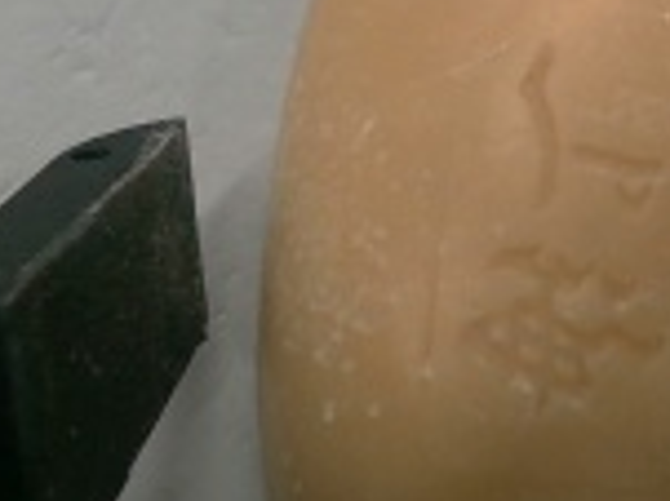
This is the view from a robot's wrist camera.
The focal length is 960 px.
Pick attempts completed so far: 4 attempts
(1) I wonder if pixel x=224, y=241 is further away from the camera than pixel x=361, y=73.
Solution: yes
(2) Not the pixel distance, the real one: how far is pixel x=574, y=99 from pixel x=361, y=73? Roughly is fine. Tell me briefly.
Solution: Pixel x=574, y=99 and pixel x=361, y=73 sit about 2 cm from each other.
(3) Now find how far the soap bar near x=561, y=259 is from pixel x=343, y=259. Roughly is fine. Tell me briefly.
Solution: The segment joining pixel x=343, y=259 and the soap bar near x=561, y=259 has a length of 2 cm.
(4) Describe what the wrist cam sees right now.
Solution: A tan, bar-like object with rounded edges and marks pressed into its face fills the right side of the view. A dark gripper finger comes in from the left, close to its edge. The surface behind them is plain light grey, and the image is fairly blurry.
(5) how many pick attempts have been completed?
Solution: 4 attempts
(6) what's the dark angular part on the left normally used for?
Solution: Gripping objects
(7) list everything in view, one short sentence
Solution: A dark gripper finger, a tan soap-like bar with imprinted marks, and a light grey surface.
